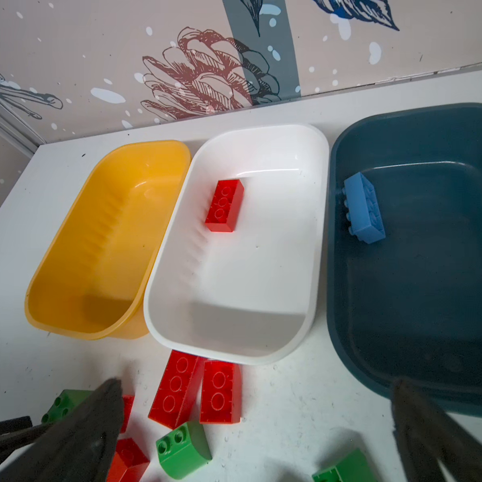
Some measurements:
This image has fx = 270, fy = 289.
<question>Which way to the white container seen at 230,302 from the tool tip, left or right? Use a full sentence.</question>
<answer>To reach the white container, the hand has to go left.</answer>
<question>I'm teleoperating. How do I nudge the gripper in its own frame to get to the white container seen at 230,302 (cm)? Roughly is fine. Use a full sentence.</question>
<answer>Measured from the fingertips in the gripper's own frame, the white container seen at 230,302 lies 3 centimeters left, 11 centimeters down and 18 centimeters forward.</answer>
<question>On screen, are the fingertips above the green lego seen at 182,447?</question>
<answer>Yes.</answer>
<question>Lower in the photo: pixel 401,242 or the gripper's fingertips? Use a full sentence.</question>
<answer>The gripper's fingertips are lower in the photo.</answer>
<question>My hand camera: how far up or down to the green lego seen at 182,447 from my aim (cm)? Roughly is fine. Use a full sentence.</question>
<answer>In the wrist camera image, the vertical offset of the green lego seen at 182,447 from the gripper's pointing line is 16 centimeters down.</answer>
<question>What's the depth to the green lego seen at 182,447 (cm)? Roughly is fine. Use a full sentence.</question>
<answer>The range from the camera to the green lego seen at 182,447 is 23 centimeters.</answer>
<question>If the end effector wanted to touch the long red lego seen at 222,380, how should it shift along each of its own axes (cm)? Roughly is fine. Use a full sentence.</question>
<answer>The TCP reaches the long red lego seen at 222,380 after a tool-frame translation of 3 centimeters left, 14 centimeters down and 11 centimeters forward.</answer>
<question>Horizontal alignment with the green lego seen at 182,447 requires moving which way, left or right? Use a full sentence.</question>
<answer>To bring the tool in line with the green lego seen at 182,447, nudge it left.</answer>
